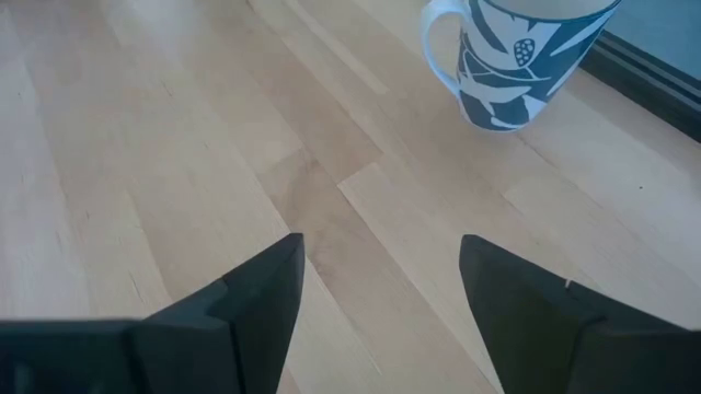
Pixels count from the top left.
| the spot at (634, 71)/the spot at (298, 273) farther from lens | the spot at (634, 71) |
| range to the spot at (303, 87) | 33.2 centimeters |
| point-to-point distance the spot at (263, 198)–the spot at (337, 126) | 8.9 centimeters |
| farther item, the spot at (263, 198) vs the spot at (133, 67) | the spot at (133, 67) |
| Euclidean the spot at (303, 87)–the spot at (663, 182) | 29.7 centimeters |
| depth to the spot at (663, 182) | 25.6 centimeters |
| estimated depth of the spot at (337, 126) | 30.5 centimeters |
